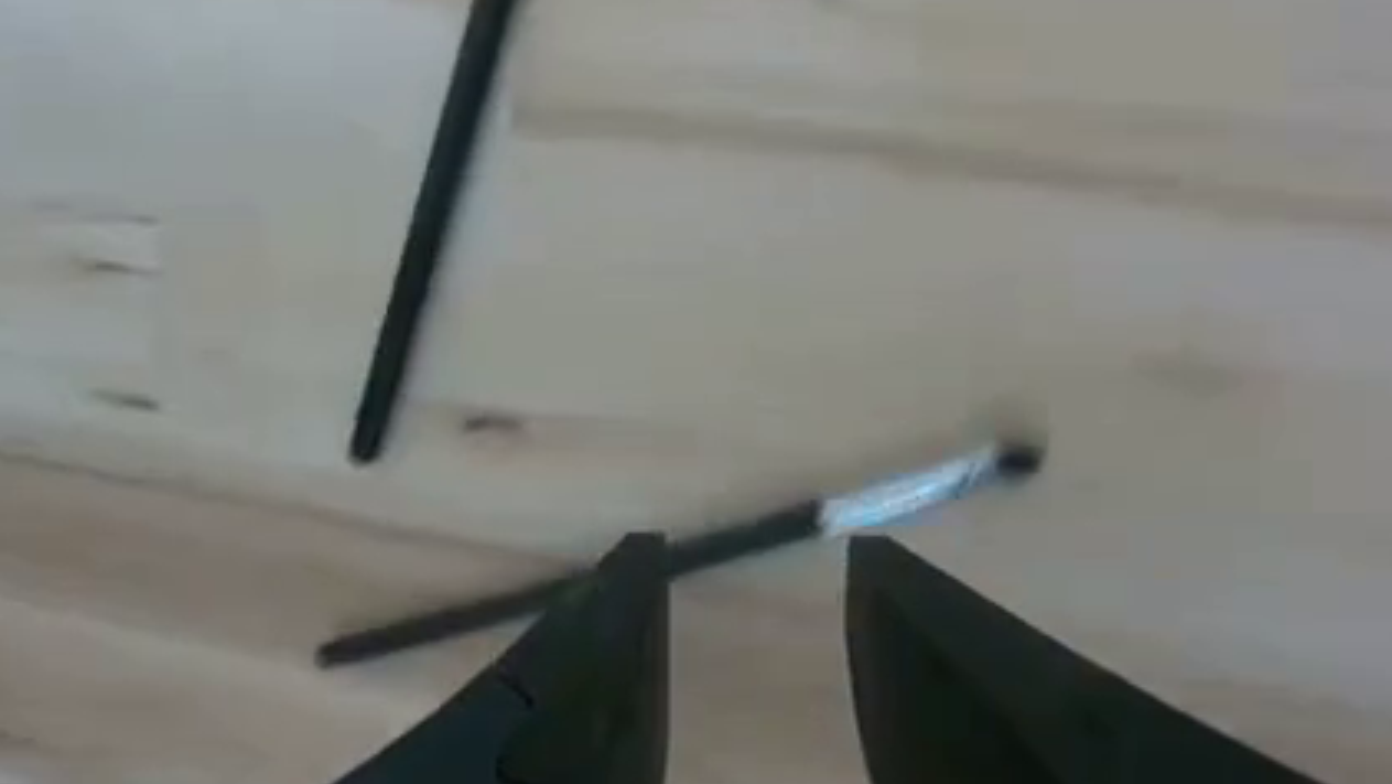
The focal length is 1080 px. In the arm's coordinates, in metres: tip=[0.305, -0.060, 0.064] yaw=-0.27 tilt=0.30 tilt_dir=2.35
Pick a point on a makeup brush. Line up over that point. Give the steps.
Makeup brush: pixel (897, 497)
Going straight down, the gripper lands at: (834, 401)
Offset right in the picture ≈ 0.012 m
Offset up in the picture ≈ -0.016 m
Picture right, in the arm's axes = (cos(yaw), sin(yaw)) = (cos(-0.27), sin(-0.27)) = (0.964, -0.267)
Picture up, in the arm's axes = (-sin(yaw), cos(yaw)) = (0.267, 0.964)
Move = offset right * picture right + offset up * picture up = 0.012 * (0.964, -0.267) + (-0.016) * (0.267, 0.964) = (0.007, -0.019) m
New position = tip + move = (0.305, -0.060) + (0.007, -0.019) = (0.312, -0.079) m
Length of the move = sqrt(0.007^2 + (-0.019)^2) = 0.02025 m
Lined up already (within 0.02 m)? 0.02025 >= 0.02, so no
